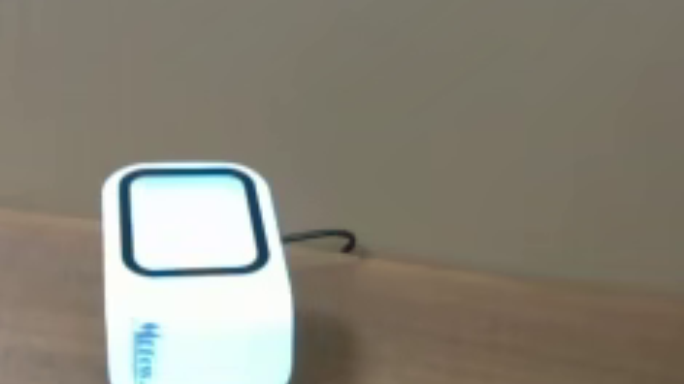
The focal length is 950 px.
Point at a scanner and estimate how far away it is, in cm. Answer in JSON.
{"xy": [199, 283], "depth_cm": 44.9}
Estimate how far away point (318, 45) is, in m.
0.59
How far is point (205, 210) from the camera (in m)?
0.49
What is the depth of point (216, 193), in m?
0.50
